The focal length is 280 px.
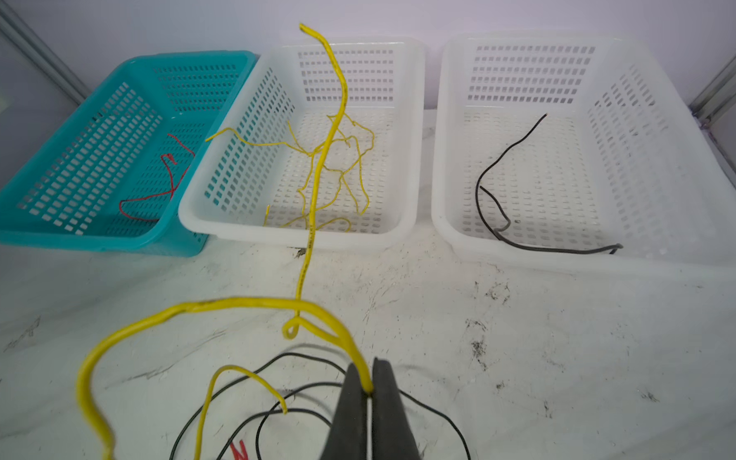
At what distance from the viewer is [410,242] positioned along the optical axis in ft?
1.234

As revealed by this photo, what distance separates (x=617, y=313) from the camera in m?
0.311

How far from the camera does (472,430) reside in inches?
10.85

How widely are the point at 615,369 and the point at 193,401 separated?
0.443m

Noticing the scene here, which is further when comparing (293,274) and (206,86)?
(206,86)

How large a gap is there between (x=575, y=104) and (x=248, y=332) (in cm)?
57.6

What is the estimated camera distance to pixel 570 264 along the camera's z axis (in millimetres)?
237

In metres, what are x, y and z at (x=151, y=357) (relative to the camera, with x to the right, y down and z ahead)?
(-0.259, 0.143, 0.337)

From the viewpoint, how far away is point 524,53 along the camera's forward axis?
0.410 m

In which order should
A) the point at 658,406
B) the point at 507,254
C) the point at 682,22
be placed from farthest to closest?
the point at 682,22 → the point at 658,406 → the point at 507,254

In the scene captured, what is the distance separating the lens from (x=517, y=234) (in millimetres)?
360

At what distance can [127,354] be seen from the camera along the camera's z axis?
34.2 centimetres

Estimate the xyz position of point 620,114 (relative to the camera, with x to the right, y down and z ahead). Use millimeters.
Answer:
(342, -147, 372)

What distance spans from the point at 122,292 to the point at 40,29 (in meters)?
0.507

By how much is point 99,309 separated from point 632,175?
2.308 feet

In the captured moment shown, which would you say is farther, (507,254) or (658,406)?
(658,406)

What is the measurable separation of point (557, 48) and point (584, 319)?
13.99 inches

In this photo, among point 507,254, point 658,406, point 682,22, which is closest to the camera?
point 507,254

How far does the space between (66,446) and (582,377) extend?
1.777 feet

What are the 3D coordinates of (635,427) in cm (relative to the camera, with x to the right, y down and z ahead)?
(24.6, 17.0, 26.5)

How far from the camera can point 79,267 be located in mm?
409

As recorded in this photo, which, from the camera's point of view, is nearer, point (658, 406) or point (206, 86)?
point (658, 406)

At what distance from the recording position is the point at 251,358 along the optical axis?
32.5cm
